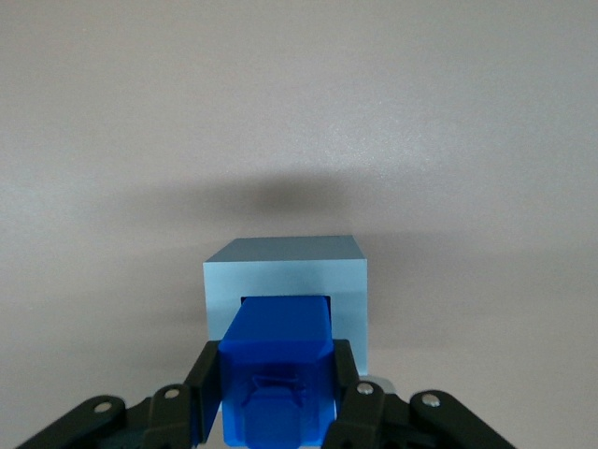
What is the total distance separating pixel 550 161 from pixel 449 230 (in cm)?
8.9

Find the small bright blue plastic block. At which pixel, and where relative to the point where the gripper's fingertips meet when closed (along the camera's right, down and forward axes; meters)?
[277,365], offset (-0.001, 0.002, -0.012)

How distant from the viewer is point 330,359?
0.144 m

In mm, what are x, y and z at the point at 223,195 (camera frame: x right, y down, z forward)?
(-60, -22, 274)

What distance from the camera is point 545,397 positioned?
0.283 metres

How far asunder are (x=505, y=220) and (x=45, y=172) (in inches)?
13.97

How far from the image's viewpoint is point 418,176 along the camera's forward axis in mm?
268

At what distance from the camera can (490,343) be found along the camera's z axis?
0.917 feet

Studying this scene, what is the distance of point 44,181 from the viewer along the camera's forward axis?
10.94 inches

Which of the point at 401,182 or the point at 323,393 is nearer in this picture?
the point at 323,393

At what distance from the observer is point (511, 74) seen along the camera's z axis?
0.846 feet

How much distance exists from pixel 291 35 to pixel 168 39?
91 mm

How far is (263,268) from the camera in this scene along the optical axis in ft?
0.656

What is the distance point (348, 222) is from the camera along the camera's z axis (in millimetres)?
273

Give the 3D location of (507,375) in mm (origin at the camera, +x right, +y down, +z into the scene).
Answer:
(162, 119, 282)

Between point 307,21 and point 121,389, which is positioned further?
point 121,389

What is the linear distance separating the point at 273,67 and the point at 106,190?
0.158m

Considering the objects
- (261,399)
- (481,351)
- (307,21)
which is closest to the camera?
(261,399)
